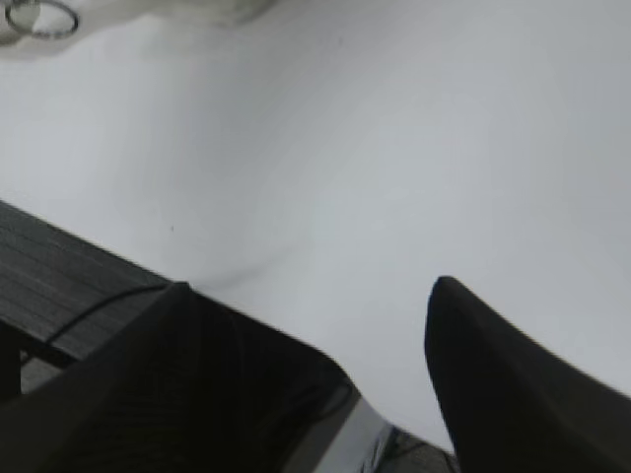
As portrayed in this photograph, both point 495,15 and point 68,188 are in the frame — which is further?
point 68,188

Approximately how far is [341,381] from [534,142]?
0.517 ft

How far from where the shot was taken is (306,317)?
268 mm

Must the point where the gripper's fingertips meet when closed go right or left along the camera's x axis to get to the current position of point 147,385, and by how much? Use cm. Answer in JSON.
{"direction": "left", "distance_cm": 3.0}

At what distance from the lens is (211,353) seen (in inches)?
11.59

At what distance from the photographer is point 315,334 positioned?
26.8cm

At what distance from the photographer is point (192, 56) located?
26.2 cm

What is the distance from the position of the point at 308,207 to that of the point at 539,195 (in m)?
0.111

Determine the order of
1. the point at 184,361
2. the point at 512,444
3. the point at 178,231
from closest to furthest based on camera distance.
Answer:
the point at 512,444, the point at 184,361, the point at 178,231

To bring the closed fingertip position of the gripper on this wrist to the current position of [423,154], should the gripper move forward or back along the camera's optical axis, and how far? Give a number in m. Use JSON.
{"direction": "forward", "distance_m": 0.108}

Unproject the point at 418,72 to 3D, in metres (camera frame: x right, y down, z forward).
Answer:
(0.046, -0.067, 0.223)

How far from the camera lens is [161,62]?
26.9 cm

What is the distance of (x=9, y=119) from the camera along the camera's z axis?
0.316 meters

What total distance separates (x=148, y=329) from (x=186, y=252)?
0.200m

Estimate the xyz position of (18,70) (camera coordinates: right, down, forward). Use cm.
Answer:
(-18.8, -9.3, 30.6)

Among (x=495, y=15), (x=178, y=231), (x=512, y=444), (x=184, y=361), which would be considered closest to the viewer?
(x=512, y=444)

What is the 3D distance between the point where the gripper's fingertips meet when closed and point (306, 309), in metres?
0.148

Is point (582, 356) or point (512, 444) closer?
point (512, 444)

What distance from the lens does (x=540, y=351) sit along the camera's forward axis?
0.279ft

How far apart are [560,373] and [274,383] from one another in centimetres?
22.7

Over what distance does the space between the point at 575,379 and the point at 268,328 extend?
0.216m

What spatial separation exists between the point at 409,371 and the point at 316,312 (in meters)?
0.057

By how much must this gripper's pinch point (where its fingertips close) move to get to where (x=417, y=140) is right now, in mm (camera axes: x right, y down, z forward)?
(48, -62, 108)

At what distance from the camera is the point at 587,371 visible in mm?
224

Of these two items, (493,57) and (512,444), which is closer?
(512,444)

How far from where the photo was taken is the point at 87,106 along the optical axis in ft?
0.960

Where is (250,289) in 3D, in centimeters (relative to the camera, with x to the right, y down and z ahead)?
(-3.8, 4.1, 27.7)
